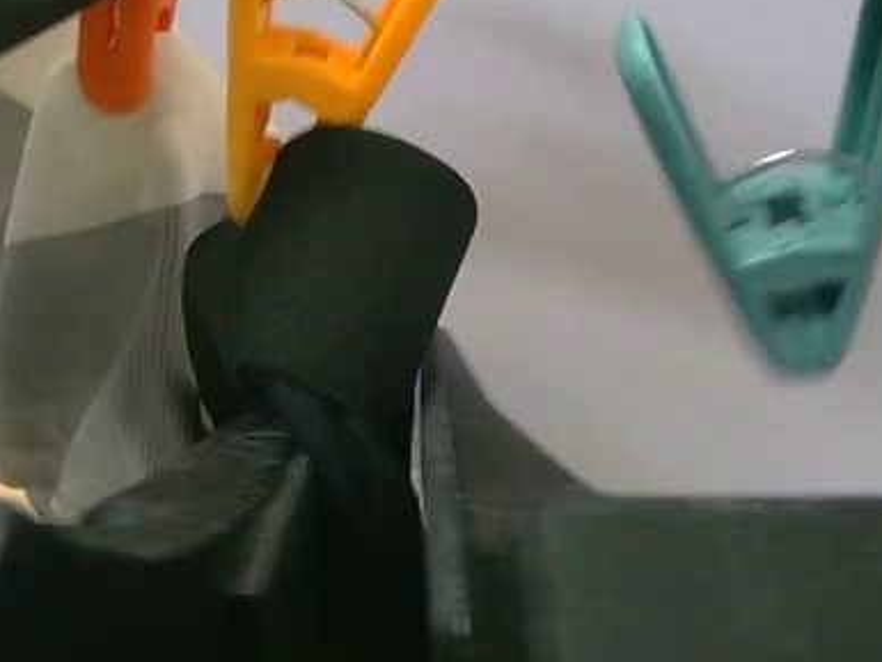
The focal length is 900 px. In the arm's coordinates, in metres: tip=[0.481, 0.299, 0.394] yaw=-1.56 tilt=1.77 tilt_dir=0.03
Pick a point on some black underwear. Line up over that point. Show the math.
Black underwear: pixel (344, 253)
Where the gripper would land: (386, 347)
Gap right in the image ≈ -0.007 m
Gap up in the image ≈ -0.015 m, ignoring height (the point only appears above the landing spot because of the viewpoint)
Image right, in the arm's axes = (cos(yaw), sin(yaw)) = (cos(-1.56), sin(-1.56)) = (0.011, -1.000)
Image up, in the arm's axes = (-sin(yaw), cos(yaw)) = (1.000, 0.011)
Move = gap right × image right + gap up × image up = -0.007 × (0.011, -1.000) + (-0.015) × (1.000, 0.011) = (-0.015, 0.007) m
Target = tip + move = (0.481, 0.299) + (-0.015, 0.007) = (0.466, 0.306) m
Distance to move = √((-0.015)² + 0.007²) = 0.017 m
Lined up before the move (within 0.02 m)? 0.017 < 0.02, so yes
